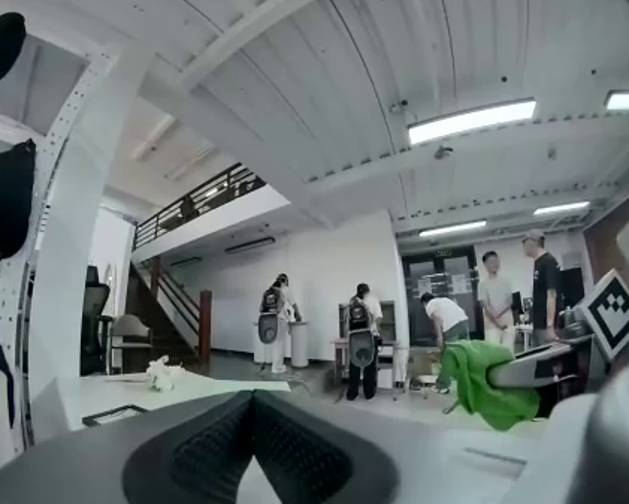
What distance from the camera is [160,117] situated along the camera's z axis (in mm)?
4287

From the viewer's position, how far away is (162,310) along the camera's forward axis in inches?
141.00

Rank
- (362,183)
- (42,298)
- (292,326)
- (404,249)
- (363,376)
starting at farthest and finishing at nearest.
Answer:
(404,249), (292,326), (362,183), (363,376), (42,298)

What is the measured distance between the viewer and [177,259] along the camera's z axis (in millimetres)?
4910

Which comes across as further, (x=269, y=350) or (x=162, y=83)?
(x=269, y=350)

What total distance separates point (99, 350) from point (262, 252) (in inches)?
144.22

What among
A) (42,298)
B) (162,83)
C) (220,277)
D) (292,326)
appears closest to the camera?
(42,298)

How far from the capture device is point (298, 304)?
158.63 inches

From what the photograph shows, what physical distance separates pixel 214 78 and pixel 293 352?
12.067 ft

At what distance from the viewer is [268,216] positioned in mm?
3437

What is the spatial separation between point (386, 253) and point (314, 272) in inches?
49.81

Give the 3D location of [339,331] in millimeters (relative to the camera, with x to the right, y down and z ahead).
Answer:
(451, 1283, 3626)

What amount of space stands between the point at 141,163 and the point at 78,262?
22.112ft

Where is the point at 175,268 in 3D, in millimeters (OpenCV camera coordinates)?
(-3511, 361, 4999)

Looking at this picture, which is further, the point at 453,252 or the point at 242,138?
the point at 453,252

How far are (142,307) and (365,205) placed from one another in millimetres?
4522

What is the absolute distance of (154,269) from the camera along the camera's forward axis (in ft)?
13.80

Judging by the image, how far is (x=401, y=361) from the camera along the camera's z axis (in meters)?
3.25

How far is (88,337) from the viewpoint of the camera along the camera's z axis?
0.96m

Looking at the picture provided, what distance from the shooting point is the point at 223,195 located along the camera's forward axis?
4164 mm

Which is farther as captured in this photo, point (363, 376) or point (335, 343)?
point (335, 343)

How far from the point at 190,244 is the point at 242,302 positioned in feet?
5.40

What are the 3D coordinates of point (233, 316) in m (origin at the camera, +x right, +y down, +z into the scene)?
(-1.676, 1.362, 4.405)
